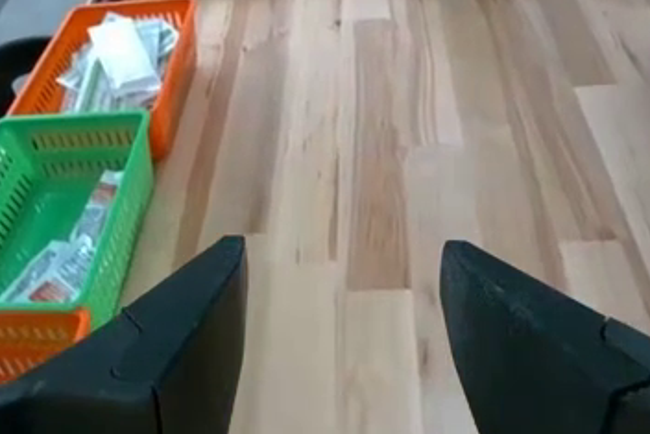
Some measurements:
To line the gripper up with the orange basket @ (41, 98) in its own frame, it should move 8.1 inches left and 1.8 inches down.
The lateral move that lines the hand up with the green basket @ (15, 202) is 8.2 inches left.
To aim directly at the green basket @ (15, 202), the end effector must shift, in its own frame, down.
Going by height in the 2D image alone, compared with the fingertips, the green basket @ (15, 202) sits higher.
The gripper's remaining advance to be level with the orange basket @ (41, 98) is 13.5 inches.
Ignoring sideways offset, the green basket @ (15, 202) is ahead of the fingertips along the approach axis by 11.1 inches.
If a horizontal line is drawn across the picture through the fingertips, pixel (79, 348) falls below it.
